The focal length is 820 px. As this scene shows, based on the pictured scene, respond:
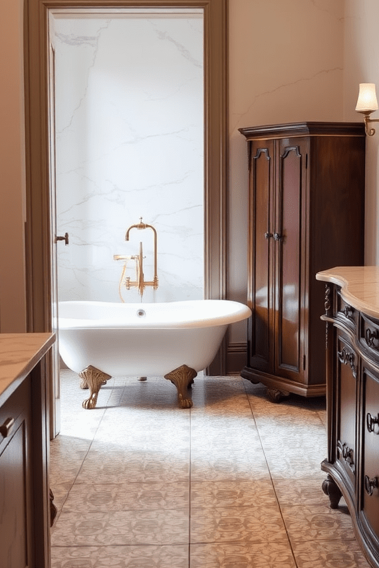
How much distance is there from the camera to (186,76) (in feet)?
20.5

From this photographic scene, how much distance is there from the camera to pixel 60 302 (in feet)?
18.1

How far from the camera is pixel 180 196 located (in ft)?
20.7

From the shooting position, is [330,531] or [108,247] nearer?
[330,531]

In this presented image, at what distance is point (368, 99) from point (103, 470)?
86.6 inches

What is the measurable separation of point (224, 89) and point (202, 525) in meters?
3.13

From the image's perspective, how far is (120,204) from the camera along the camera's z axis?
635cm

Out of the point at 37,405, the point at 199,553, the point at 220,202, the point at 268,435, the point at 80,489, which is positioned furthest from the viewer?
the point at 220,202

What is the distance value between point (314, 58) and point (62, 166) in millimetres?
2120

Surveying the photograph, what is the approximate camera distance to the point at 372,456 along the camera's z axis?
241 centimetres

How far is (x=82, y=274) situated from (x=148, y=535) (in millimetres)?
3689

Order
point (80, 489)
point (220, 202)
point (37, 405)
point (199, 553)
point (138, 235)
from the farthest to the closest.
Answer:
point (138, 235), point (220, 202), point (80, 489), point (199, 553), point (37, 405)

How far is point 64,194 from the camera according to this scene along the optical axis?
6.35 m

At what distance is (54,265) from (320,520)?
6.32 ft

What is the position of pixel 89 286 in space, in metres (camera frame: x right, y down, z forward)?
(-0.78, 0.02, 6.41)

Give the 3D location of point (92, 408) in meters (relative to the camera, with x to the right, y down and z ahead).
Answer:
(-0.56, 0.72, 4.75)

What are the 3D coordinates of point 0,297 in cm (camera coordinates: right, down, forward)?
(-65, 5, 287)

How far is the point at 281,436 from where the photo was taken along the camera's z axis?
4134 mm

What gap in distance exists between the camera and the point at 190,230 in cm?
633

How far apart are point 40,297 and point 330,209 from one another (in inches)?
70.3

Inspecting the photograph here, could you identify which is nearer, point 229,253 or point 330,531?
point 330,531

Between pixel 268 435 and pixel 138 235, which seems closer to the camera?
pixel 268 435

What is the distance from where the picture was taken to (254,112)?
531 centimetres
